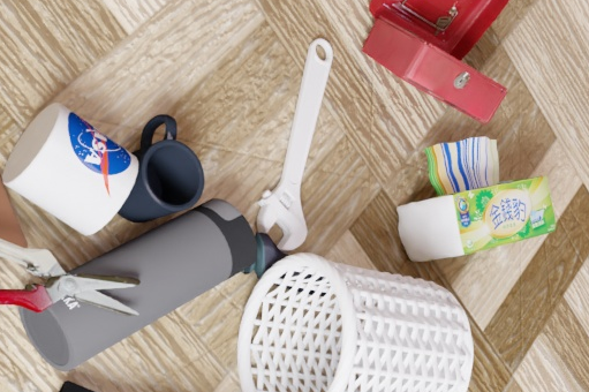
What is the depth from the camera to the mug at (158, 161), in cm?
107.2
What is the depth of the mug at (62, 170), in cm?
101.5
